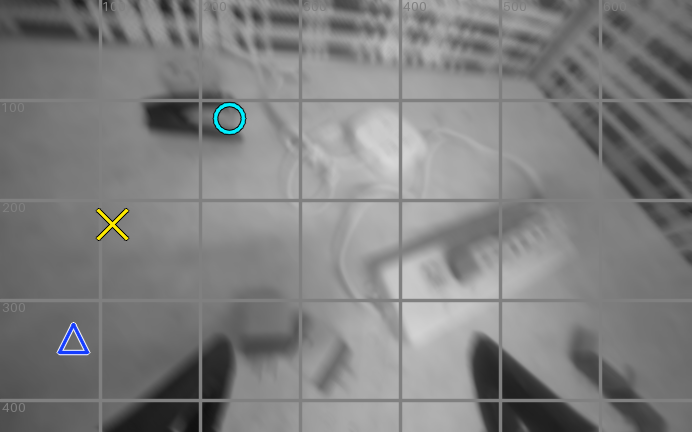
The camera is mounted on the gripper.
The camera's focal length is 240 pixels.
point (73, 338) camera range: 8.1 inches
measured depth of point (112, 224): 10.0 inches
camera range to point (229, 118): 12.5 inches
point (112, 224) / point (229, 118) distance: 6.6 inches
